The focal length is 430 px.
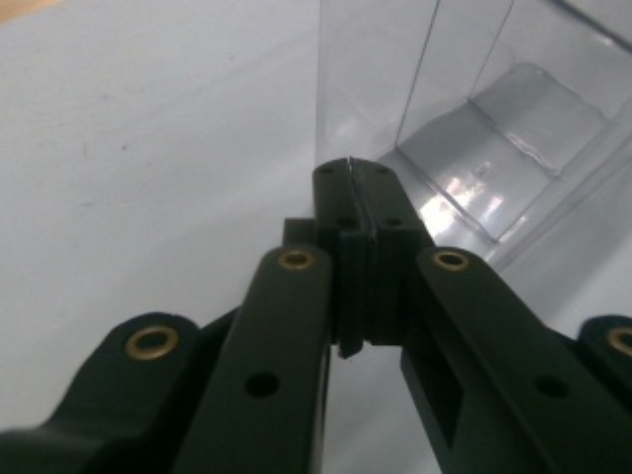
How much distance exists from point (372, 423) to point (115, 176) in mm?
122

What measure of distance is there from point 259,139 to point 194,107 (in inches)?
1.24

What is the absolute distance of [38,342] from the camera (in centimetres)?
12.8

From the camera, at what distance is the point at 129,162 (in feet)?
0.525

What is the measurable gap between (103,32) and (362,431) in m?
0.197

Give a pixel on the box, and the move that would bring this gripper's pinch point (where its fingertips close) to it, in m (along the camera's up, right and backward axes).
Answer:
[516, 129], offset (0.040, 0.078, -0.070)

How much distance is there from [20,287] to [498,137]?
7.17 inches

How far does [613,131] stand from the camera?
178 millimetres

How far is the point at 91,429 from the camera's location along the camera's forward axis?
50 mm

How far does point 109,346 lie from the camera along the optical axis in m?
0.063

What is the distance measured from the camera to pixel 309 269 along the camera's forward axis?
79mm

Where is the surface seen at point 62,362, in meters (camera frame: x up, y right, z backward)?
(-0.037, -0.074, -0.126)

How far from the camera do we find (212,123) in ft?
0.559

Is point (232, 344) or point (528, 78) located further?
point (528, 78)

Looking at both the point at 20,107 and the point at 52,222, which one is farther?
the point at 20,107

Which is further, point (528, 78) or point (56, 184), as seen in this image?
point (528, 78)

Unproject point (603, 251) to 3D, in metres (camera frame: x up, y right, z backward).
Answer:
(-0.005, 0.101, -0.149)

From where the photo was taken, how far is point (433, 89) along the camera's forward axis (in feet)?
0.611
